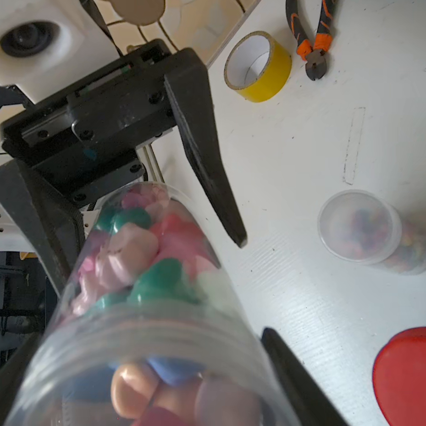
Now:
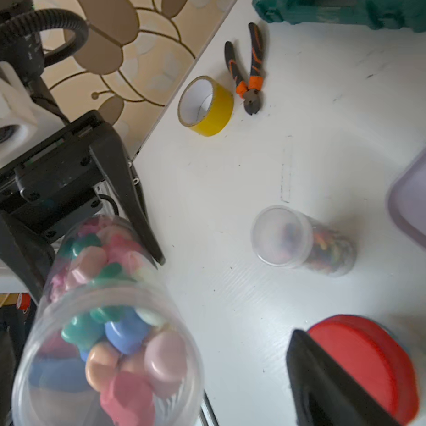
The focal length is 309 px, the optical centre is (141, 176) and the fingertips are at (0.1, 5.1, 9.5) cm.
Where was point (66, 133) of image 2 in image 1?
[134, 58]
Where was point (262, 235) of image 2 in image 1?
[330, 223]
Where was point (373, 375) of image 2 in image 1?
out of view
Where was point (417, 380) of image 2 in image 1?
out of view
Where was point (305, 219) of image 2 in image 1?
[394, 211]
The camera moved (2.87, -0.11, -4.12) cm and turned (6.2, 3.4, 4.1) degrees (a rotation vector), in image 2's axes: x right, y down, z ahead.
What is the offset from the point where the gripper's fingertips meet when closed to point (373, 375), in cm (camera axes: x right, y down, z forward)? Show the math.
In image 1: out of view, so can't triangulate
Estimated depth ≈ 20.4 cm
Right of the camera ≈ 15.3 cm
Down from the camera ≈ 12.4 cm
From the fingertips = (right, down, depth) − fingertips = (15.3, 12.4, 20.4) − (0.1, 5.1, 9.5) = (15.2, 7.3, 10.9) cm
Between the fingers? no
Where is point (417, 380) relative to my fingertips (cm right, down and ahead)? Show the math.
In image 1: out of view, so can't triangulate
Estimated depth ≈ 20.6 cm
Right of the camera ≈ 18.5 cm
Down from the camera ≈ 12.8 cm
From the fingertips = (right, down, depth) − fingertips = (18.5, 12.8, 20.6) − (0.1, 5.1, 9.5) = (18.4, 7.7, 11.1) cm
Between the fingers? no
